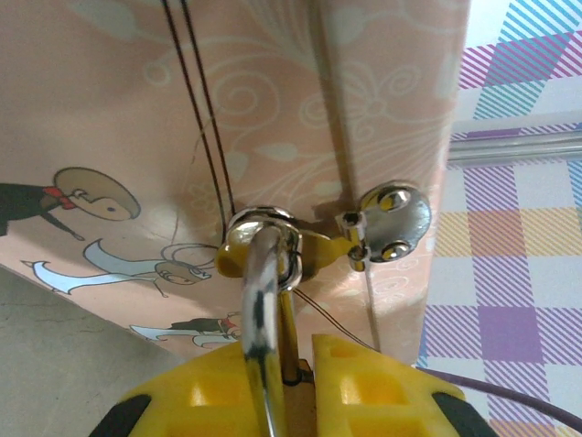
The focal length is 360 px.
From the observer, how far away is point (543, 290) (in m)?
0.616

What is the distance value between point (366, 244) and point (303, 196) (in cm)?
2.0

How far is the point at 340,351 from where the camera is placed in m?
0.079

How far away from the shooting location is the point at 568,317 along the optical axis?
593mm

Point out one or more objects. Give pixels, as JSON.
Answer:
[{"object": "ring", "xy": [263, 223]}]

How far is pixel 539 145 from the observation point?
665 millimetres

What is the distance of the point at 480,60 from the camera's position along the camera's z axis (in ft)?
1.602

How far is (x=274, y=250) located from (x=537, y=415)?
69.6 centimetres

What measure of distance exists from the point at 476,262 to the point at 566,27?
0.382 meters

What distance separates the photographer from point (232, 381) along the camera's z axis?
0.068 meters

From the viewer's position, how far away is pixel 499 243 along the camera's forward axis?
0.660 meters

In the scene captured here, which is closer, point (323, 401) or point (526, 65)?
point (323, 401)

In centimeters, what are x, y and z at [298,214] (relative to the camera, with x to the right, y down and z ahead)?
(0.2, -0.1, 7.3)

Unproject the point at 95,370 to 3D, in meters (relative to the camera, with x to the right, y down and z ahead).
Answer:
(-0.073, 0.057, 0.133)

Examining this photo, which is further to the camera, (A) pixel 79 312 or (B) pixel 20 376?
(A) pixel 79 312

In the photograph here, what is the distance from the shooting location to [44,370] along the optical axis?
113 mm

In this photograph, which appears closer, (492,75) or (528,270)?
(492,75)
